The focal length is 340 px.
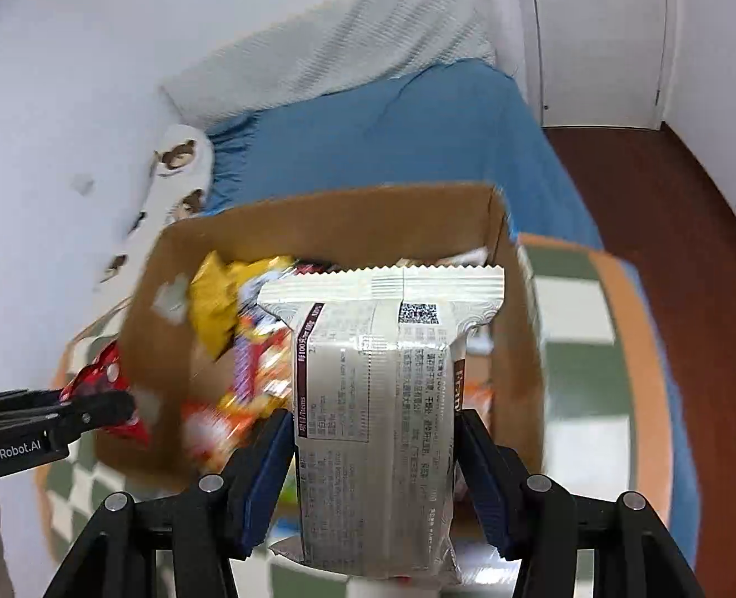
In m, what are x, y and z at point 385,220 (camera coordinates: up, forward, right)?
(0.068, 0.292, 0.015)

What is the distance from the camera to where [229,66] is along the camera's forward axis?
121.1cm

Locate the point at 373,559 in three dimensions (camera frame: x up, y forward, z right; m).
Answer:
(-0.086, 0.090, 0.001)

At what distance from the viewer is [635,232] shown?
1.06 m

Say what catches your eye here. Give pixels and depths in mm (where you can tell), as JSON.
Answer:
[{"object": "white door", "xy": [598, 34]}, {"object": "red packet", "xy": [98, 367], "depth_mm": 149}, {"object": "pale silver-white snack bag", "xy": [381, 405], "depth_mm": 96}]

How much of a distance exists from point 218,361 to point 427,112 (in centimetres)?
104.6

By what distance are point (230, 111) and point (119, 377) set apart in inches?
65.58

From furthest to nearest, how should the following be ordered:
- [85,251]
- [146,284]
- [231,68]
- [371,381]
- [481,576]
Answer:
[231,68], [85,251], [146,284], [481,576], [371,381]

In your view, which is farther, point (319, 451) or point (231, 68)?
point (231, 68)

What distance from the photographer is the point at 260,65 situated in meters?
1.23

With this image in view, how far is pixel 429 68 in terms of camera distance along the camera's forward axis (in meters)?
1.21

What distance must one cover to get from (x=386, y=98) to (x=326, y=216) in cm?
111.8

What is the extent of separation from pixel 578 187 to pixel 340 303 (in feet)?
5.01

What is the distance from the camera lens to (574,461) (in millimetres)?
218

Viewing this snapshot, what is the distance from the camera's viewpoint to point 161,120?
128.7cm

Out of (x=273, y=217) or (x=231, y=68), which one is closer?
(x=273, y=217)

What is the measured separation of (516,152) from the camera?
80.9 centimetres

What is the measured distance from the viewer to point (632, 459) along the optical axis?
0.648 ft
